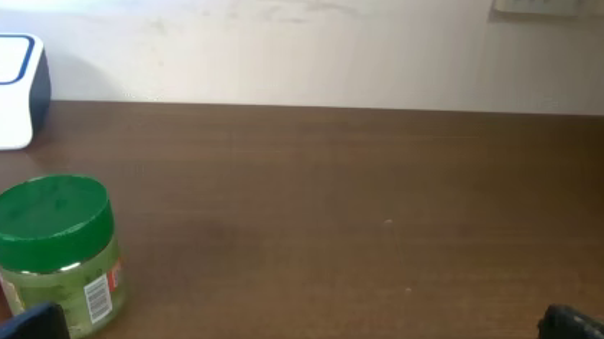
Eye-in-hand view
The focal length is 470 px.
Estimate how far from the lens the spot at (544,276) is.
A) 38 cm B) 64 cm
A)
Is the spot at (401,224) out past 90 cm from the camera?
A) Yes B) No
B)
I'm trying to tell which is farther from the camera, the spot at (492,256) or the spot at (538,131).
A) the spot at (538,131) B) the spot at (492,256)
A)
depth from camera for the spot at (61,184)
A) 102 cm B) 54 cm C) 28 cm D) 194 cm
C)
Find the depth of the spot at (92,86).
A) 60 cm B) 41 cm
A)
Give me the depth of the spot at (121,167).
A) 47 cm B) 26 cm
A)
